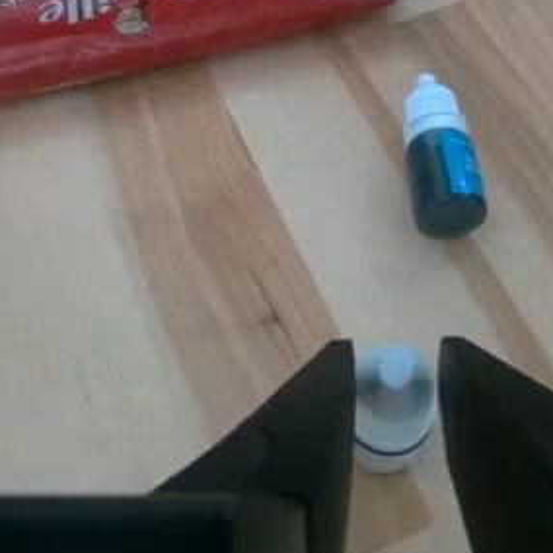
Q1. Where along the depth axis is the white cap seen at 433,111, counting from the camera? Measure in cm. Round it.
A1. About 17 centimetres.

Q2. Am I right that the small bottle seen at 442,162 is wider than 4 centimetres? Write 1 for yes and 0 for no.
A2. 0

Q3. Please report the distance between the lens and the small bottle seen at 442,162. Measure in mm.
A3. About 163 millimetres.

